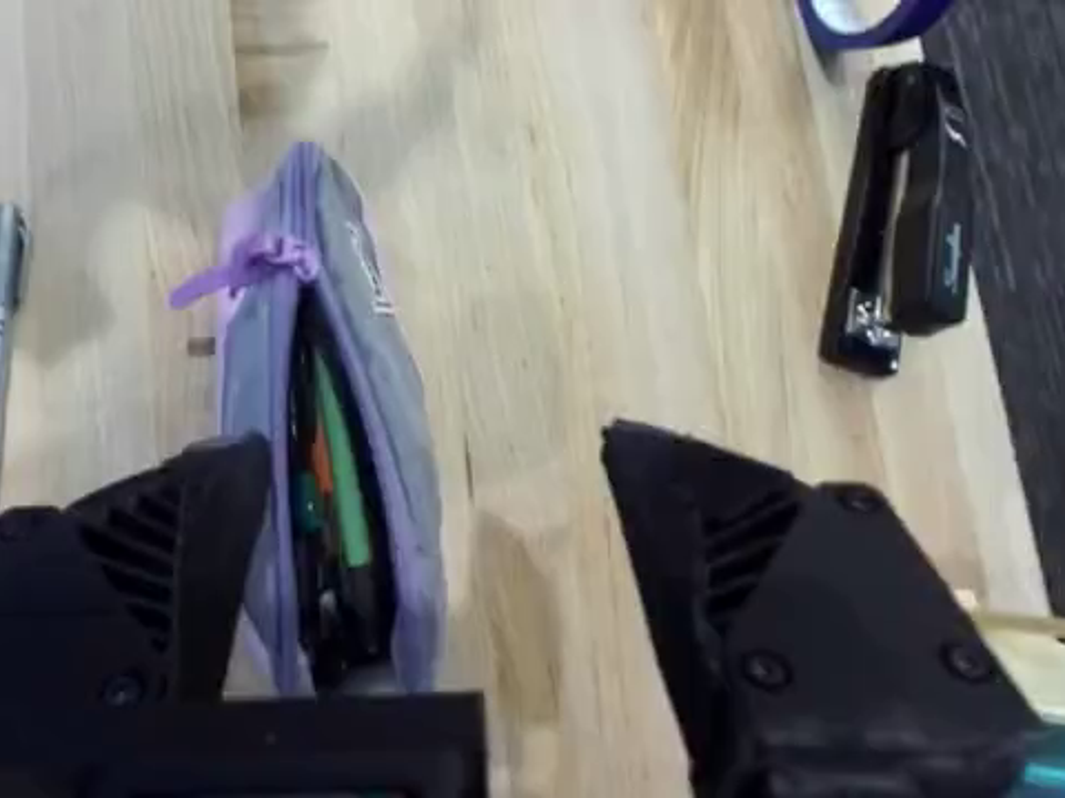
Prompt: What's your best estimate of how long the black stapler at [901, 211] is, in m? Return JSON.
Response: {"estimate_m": 0.171}

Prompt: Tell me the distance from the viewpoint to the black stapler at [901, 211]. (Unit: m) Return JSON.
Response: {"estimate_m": 0.415}

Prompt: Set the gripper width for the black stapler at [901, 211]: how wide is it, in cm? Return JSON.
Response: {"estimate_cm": 6.8}

